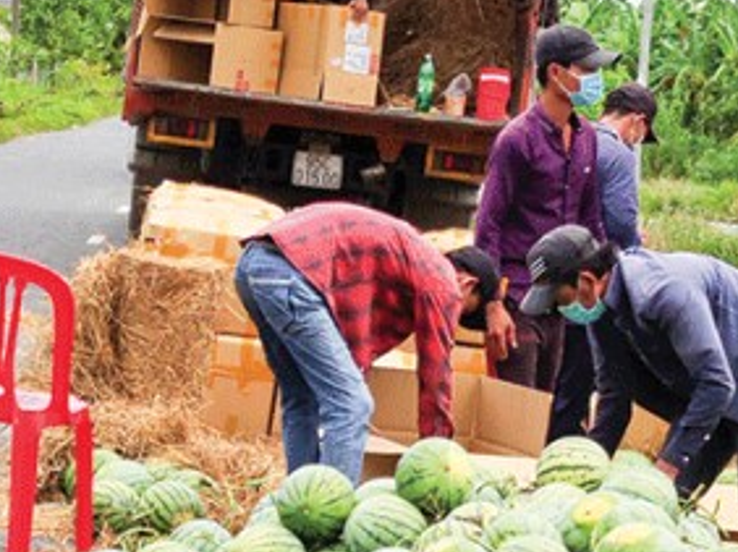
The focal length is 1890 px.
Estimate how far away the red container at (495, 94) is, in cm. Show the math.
Opposite edges: (494, 66), (492, 122)
Actual size ≈ 38.5 cm
Size in the image = √((494 − 492)² + (122 − 66)²) = 56 px
Distance from the camera = focal length × actual size / size in the image = 1890 × 38.5 / 56 = 1299.4 cm
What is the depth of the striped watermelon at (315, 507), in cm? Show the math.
Opposite edges: (314, 465), (314, 548)
Actual size ≈ 25.2 cm
Size in the image = 548 − 465 = 83 px
Distance from the camera = focal length × actual size / size in the image = 1890 × 25.2 / 83 = 573.8 cm
